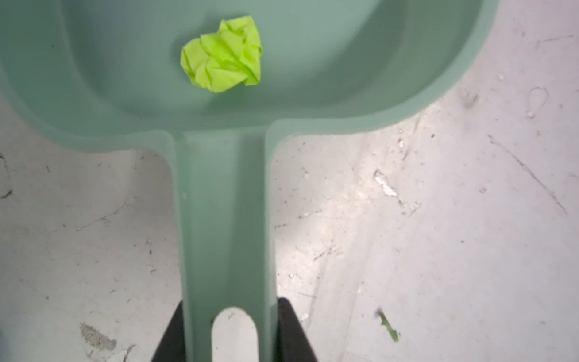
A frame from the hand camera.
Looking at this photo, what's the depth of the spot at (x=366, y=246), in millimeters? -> ~135 millimeters
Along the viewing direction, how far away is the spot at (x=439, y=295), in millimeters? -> ~145 millimeters
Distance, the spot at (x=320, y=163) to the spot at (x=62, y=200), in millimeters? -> ~111 millimeters
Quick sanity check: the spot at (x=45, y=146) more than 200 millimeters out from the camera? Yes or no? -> no
